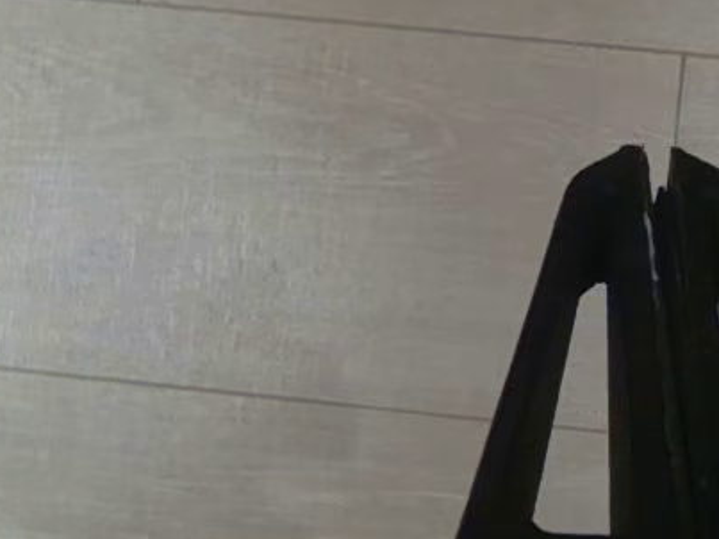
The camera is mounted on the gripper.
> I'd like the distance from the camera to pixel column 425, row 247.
601 millimeters.
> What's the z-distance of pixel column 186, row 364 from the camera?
623 millimeters.
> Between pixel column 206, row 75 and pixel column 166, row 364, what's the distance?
152 millimeters.
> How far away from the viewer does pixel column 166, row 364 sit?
625 millimeters.
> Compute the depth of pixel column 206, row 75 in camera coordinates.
627 millimeters.
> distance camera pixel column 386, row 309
604 millimeters.
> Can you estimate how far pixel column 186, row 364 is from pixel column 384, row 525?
131 millimeters.
